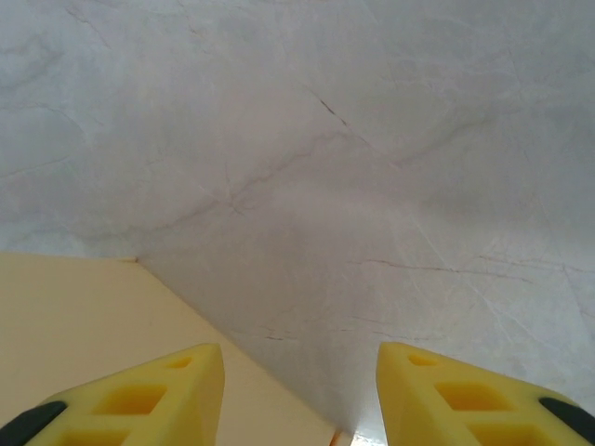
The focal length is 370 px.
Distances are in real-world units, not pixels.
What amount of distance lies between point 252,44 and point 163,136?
71 mm

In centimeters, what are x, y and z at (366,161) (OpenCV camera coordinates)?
(3.3, -2.9, 16.6)

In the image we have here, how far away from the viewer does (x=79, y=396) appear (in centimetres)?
6.6

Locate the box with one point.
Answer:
(74, 316)

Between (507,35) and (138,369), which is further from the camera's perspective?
(507,35)

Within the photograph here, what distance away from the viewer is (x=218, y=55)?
0.193m

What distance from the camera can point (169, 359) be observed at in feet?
0.267

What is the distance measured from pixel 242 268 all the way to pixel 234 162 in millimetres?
56

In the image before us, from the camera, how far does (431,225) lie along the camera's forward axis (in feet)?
0.511

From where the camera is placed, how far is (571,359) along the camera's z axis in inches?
5.42

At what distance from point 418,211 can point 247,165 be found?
8.7cm

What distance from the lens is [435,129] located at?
155mm

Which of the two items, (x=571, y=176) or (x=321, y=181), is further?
(x=321, y=181)

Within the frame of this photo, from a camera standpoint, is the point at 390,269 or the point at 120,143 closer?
the point at 390,269

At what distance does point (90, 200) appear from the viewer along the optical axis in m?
0.228

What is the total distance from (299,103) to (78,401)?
0.493 ft

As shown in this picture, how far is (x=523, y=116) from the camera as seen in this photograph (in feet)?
0.469

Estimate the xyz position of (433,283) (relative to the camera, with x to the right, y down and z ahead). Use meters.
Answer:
(0.060, 0.025, 0.156)
